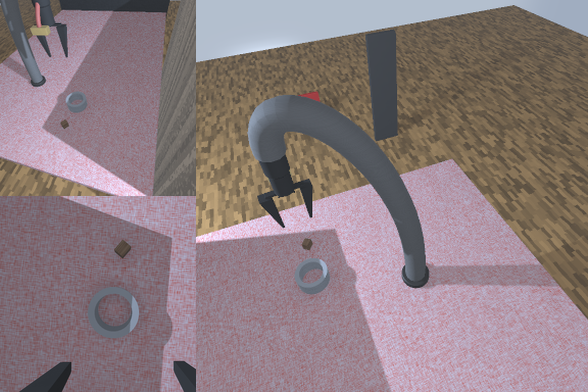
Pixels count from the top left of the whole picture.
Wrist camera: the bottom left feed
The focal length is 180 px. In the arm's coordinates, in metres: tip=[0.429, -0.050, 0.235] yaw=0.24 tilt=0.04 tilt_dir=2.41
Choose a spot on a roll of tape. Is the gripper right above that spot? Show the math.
Roll of tape: pixel (107, 328)
Going straight down, the gripper lands at: (124, 308)
Offset right in the picture ≈ -0.036 m
Offset up in the picture ≈ -0.038 m
Picture right, in the arm's axes = (cos(yaw), sin(yaw)) = (cos(0.24), sin(0.24)) = (0.971, 0.238)
Picture up, in the arm's axes = (-sin(yaw), cos(yaw)) = (-0.238, 0.971)
Move = offset right × picture right + offset up × picture up = -0.036 × (0.971, 0.238) + (-0.038) × (-0.238, 0.971) = (-0.026, -0.045) m
New position = tip + move = (0.429, -0.050) + (-0.026, -0.045) = (0.403, -0.095) m
Length of the move = √((-0.026)² + (-0.045)²) = 0.052 m
Lined up (within 0.02 m)? 0.052 ≥ 0.02, so no
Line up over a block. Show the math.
Block: pixel (122, 249)
Going straight down, the gripper lands at: (124, 308)
Offset right in the picture ≈ -0.003 m
Offset up in the picture ≈ 0.130 m
Picture right, in the arm's axes = (cos(yaw), sin(yaw)) = (cos(0.24), sin(0.24)) = (0.971, 0.238)
Picture up, in the arm's axes = (-sin(yaw), cos(yaw)) = (-0.238, 0.971)
Move = offset right × picture right + offset up × picture up = -0.003 × (0.971, 0.238) + 0.130 × (-0.238, 0.971) = (-0.034, 0.126) m
New position = tip + move = (0.429, -0.050) + (-0.034, 0.126) = (0.395, 0.076) m
Length of the move = √((-0.034)² + 0.126²) = 0.131 m
Lined up before the move (within 0.02 m)? 0.131 ≥ 0.02, so no
